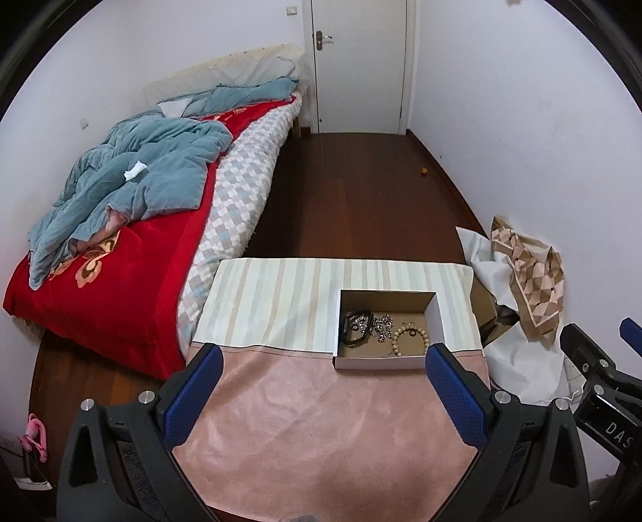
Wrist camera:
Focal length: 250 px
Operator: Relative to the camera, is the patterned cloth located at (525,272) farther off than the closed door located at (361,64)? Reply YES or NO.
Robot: NO.
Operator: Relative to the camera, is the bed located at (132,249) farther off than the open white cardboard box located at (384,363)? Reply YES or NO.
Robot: YES.
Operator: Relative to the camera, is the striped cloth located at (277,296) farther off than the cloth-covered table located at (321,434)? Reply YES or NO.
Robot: YES.
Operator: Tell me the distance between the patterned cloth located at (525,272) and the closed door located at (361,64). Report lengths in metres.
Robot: 2.052 m.
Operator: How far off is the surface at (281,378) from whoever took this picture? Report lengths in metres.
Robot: 0.395 m.
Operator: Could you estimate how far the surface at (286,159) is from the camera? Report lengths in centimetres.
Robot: 178.8 cm.
